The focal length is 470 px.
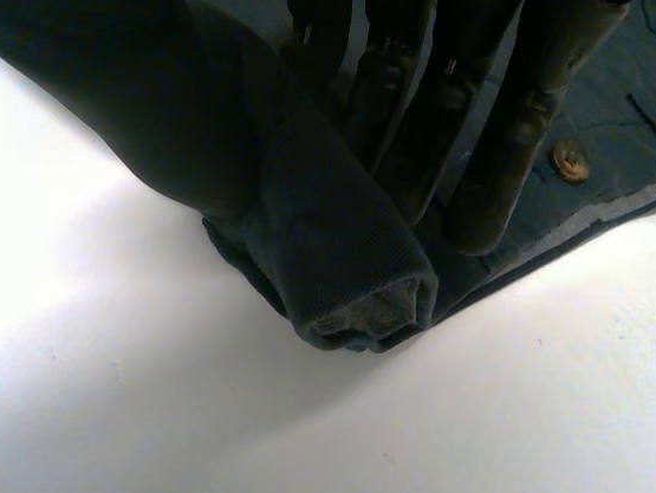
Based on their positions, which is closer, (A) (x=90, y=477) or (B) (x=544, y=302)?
(A) (x=90, y=477)

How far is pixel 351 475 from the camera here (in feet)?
0.387

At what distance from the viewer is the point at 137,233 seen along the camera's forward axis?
0.134 meters

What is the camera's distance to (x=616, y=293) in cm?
17.9

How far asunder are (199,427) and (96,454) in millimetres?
23

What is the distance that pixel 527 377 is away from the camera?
0.148 metres

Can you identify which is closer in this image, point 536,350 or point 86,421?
point 86,421

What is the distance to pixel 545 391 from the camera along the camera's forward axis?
147 mm

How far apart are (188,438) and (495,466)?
0.274 ft

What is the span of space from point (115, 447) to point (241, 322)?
4.2cm

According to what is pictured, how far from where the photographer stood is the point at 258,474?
0.113 m

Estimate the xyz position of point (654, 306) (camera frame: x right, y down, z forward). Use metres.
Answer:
(0.128, 0.024, 0.181)

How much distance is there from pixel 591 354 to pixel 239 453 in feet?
0.402

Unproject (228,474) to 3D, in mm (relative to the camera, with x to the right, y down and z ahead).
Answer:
(-24, 54, 111)

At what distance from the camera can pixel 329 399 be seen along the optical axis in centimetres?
12.6

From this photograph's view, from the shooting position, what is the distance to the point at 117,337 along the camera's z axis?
11.9 cm
